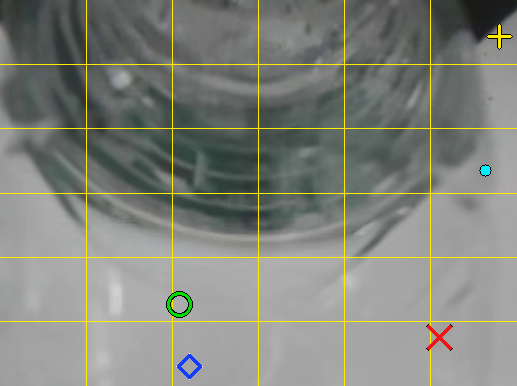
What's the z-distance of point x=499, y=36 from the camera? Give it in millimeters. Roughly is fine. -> That's 176 mm.
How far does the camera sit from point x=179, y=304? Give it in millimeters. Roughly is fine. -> The depth is 334 mm.
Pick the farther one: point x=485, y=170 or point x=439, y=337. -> That's point x=439, y=337.
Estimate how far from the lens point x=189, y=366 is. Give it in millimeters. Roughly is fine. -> I'd say 392 mm.
